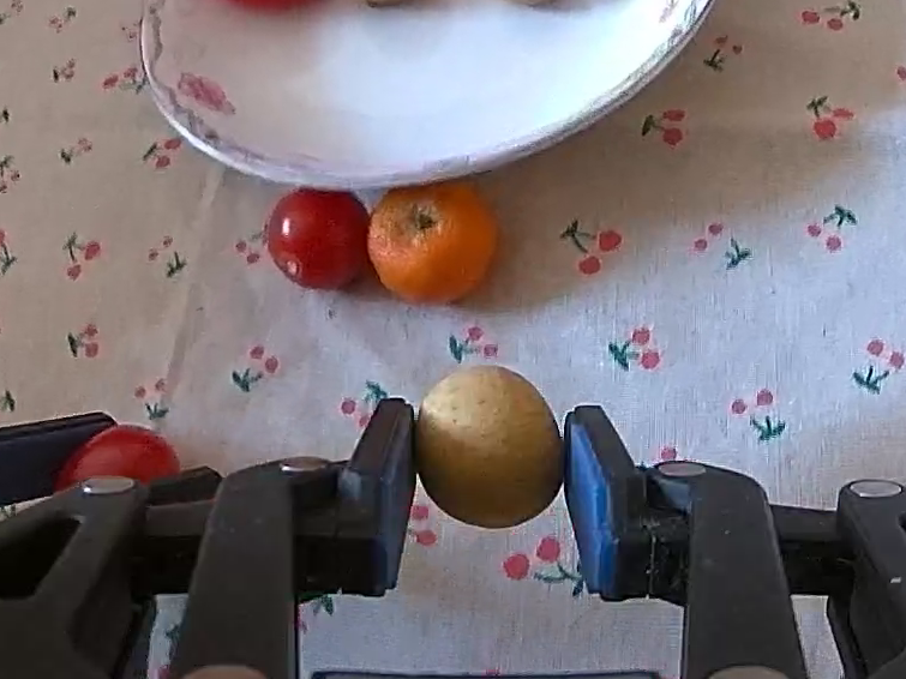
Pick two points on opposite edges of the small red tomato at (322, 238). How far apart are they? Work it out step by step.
Physical span ~ 2.7 cm
Opposite edges: (266, 236), (367, 241)
Span in the image = sqrt((367 - 266)**2 + (241 - 236)**2) = 101 px
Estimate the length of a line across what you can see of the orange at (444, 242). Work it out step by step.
Physical span ~ 3.2 cm
Opposite edges: (369, 242), (496, 242)
Span in the image = 496 - 369 = 127 px
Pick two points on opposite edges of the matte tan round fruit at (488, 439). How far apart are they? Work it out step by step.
Physical span ~ 2.6 cm
Opposite edges: (488, 366), (488, 527)
Span in the image = 527 - 366 = 161 px
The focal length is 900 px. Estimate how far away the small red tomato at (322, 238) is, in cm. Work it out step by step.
Distance from the camera = focal length * physical span / span in the image = 900 * 2.7 / 101 = 24.1 cm
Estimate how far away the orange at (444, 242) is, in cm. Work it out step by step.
Distance from the camera = focal length * physical span / span in the image = 900 * 3.2 / 127 = 22.7 cm
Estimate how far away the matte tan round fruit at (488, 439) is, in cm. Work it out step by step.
Distance from the camera = focal length * physical span / span in the image = 900 * 2.6 / 161 = 14.5 cm
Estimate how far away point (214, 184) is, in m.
0.270
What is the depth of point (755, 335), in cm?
21.2
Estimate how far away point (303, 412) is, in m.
0.225
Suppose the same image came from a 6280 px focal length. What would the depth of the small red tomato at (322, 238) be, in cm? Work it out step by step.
Distance from the camera = focal length * physical span / span in the image = 6280 * 2.7 / 101 = 167.9 cm
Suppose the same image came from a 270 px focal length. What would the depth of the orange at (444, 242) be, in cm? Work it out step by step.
Distance from the camera = focal length * physical span / span in the image = 270 * 3.2 / 127 = 6.8 cm
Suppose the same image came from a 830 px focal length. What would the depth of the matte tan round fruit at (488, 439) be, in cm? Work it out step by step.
Distance from the camera = focal length * physical span / span in the image = 830 * 2.6 / 161 = 13.4 cm
